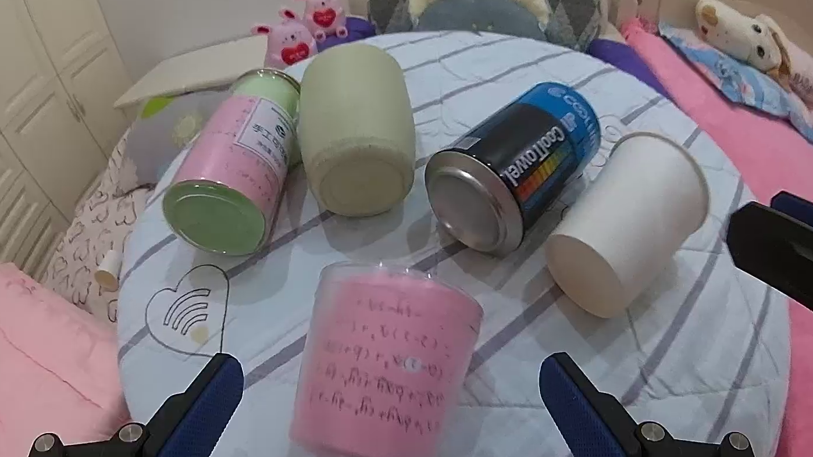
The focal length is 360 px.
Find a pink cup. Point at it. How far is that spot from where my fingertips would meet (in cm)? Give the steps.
Where the fingertips would meet: at (387, 345), depth ≈ 13.1 cm
Pink cup: at (391, 338), depth ≈ 11.1 cm
Forward = object depth − fingertip depth = 11.1 − 13.1 = -2.0 cm
Right of the fingertips ≈ 0.1 cm
Down from the fingertips ≈ -0.8 cm
Total distance = √(forward² + right² + down²) = √((-2.0)² + 0.1² + (-0.8)²) = 2.2 cm
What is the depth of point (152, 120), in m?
0.933
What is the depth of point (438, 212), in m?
0.198
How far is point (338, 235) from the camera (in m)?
0.214
